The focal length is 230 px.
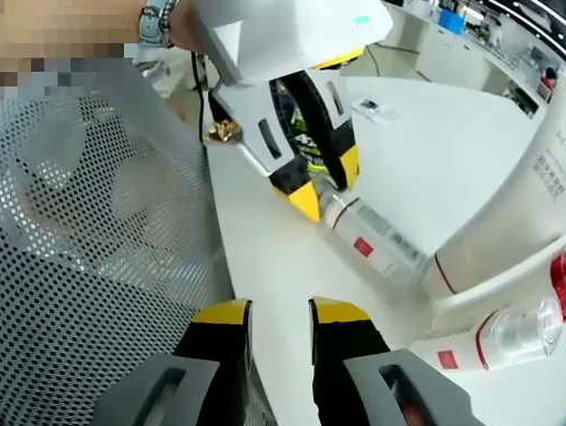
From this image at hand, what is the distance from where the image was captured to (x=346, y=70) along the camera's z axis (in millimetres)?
1864

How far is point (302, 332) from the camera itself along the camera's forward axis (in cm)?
15.4

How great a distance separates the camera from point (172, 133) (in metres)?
0.203

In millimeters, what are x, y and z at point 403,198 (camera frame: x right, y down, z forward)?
(125, -14, 220)

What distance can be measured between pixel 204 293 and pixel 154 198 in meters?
0.084

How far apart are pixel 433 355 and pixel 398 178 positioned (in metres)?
0.186

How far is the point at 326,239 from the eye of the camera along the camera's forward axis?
0.637 ft

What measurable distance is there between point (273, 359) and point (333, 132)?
0.168 m

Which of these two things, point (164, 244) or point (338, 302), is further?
point (164, 244)

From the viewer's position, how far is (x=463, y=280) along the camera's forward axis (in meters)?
0.125

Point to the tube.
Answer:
[528,202]

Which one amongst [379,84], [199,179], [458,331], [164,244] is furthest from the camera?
[379,84]

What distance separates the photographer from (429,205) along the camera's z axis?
21.7 cm

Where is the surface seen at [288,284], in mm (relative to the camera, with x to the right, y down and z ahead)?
(4, 55, 173)

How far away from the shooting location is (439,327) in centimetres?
13.8

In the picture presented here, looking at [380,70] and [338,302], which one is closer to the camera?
[338,302]

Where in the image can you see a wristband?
(157,9)

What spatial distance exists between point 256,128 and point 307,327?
0.457ft

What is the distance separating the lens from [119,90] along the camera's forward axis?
0.136 meters
